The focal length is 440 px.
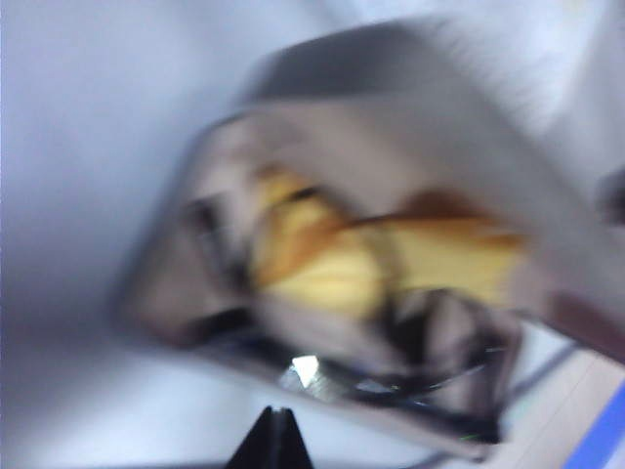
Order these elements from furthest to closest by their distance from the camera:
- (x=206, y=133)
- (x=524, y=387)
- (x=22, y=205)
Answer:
(x=524, y=387) → (x=206, y=133) → (x=22, y=205)

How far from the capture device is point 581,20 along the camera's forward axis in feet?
0.74

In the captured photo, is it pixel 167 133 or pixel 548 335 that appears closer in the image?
pixel 167 133

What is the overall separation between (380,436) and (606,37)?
255 millimetres

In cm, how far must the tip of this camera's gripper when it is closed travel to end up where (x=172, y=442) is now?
5.0

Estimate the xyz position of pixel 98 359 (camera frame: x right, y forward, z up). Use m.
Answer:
(-0.057, 0.114, -0.031)

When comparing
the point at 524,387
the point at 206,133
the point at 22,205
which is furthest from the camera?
the point at 524,387

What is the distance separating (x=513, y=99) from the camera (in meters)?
0.19

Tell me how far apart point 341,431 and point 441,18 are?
0.16 meters

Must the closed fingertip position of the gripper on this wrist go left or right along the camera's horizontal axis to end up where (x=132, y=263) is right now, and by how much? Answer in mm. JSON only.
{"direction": "left", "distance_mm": 40}

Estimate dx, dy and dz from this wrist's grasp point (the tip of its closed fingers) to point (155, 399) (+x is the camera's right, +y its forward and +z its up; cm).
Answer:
(-3.6, 2.8, -0.7)

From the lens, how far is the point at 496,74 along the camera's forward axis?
18.6cm

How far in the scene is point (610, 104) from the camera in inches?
10.39

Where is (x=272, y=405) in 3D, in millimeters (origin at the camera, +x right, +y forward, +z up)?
(-16, 144, -55)

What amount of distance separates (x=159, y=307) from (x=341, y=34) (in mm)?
102

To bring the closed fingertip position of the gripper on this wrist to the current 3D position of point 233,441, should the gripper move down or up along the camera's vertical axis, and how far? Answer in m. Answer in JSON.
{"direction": "down", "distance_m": 0.025}

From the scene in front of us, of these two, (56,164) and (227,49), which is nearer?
(56,164)

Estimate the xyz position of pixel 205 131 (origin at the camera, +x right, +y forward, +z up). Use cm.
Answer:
(-3.2, 12.5, 2.9)

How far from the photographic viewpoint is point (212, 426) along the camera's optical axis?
13.3 cm

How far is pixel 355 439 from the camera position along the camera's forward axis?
16.5 cm

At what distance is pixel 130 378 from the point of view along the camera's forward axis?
118 mm

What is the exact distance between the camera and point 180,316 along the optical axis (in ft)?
0.40

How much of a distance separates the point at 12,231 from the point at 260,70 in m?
0.08

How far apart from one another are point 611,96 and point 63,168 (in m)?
0.29

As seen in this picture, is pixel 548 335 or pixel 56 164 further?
pixel 548 335

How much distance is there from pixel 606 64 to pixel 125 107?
10.60 inches

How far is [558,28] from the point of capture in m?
0.21
